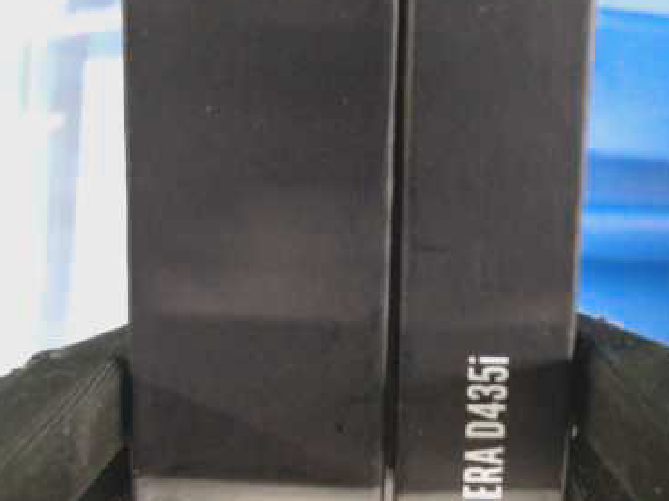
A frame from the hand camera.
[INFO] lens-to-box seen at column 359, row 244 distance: 12.8 centimeters.
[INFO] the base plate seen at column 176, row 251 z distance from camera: Not in view.
